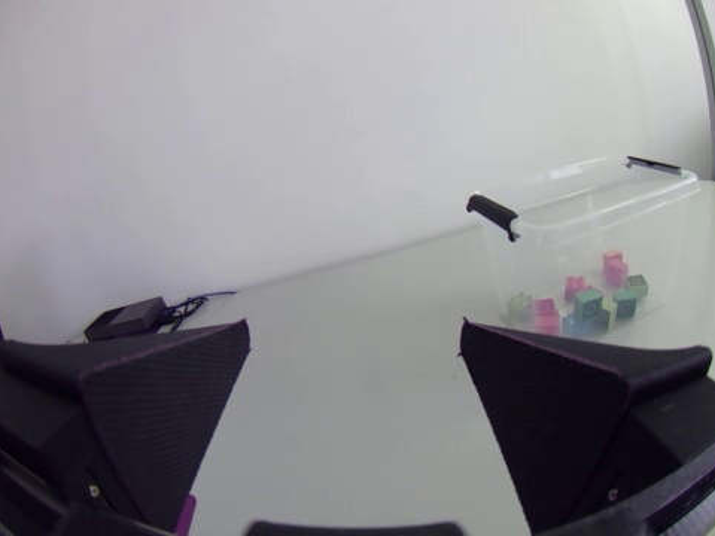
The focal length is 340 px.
### How far from the camera would you say pixel (198,435) is? Round it. Reply in plain English.
3 in.

### What's the camera depth reading for the bricks seen at (575,298)? Round it. Reply in plain English.
12 in from the camera.

### I'm trying to tell which is farther from the camera, pixel (239,439) or pixel (459,180). Reply in plain English.
Farther: pixel (459,180)

### Distance of pixel (562,146) from the lens? Round it. Reply in plain English.
28 in.

### Estimate the camera's range to pixel (309,271). Round it. Reply in plain English.
Its depth is about 31 in.

### In terms of depth, which comes first from the camera: pixel (443,94) or pixel (294,520)? Reply in plain English.
Pretty sure it's pixel (294,520).

### Tell me the distance between pixel (294,520) and the bricks seen at (575,298). Round it. Reply in plain English.
14 in

